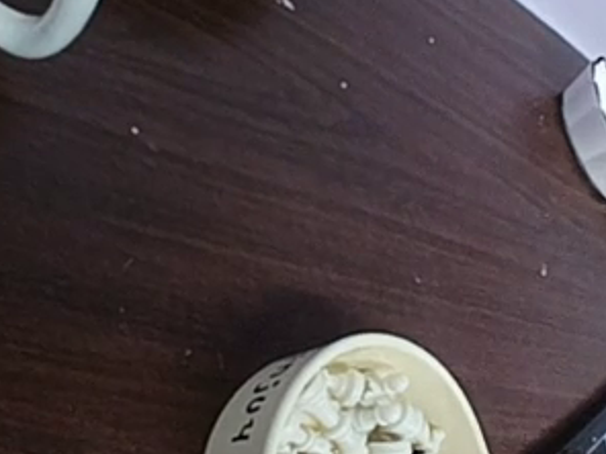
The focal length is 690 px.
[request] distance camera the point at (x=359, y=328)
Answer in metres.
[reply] 0.319 m from the camera.
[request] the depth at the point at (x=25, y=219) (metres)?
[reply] Approximately 0.225 m.
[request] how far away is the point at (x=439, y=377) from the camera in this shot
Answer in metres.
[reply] Its depth is about 0.289 m.
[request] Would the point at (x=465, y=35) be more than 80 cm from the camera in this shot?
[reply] no
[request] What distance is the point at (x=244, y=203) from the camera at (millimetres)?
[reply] I'd estimate 298 mm.
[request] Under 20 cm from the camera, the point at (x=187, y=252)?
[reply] no
